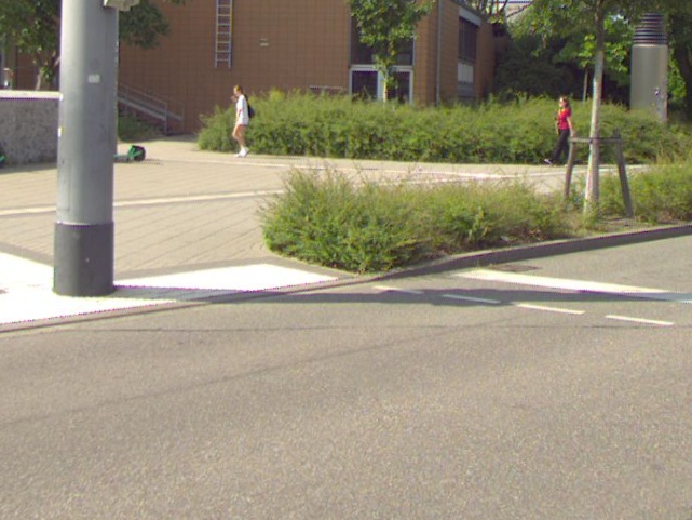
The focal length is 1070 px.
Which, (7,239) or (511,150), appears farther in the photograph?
(511,150)

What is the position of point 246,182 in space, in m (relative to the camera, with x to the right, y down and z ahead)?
(-1.62, -1.21, 17.29)

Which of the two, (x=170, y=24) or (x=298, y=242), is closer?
(x=298, y=242)

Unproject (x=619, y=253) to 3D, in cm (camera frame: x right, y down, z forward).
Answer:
(295, -9, 1213)

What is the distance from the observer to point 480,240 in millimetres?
11934

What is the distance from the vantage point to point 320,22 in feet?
111

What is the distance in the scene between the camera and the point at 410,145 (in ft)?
85.7

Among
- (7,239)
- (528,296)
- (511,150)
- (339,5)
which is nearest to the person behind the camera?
(528,296)

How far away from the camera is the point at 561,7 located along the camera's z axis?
48.7 feet

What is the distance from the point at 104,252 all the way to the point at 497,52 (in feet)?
137

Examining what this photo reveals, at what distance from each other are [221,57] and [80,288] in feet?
86.6

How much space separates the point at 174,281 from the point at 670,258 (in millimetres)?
5437

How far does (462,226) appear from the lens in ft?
38.6

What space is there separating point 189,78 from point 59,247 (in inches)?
1044

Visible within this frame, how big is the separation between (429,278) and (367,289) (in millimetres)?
964

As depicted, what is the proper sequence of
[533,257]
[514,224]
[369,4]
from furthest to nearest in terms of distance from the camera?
[369,4] → [514,224] → [533,257]

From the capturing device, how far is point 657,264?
37.3ft

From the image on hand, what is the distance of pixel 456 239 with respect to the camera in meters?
11.8

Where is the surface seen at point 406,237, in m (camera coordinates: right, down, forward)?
(0.57, -0.23, 10.53)

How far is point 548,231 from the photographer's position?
1272 centimetres

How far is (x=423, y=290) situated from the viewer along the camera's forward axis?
368 inches

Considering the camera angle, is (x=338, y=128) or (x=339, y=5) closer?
(x=338, y=128)

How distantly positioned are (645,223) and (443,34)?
22227 mm
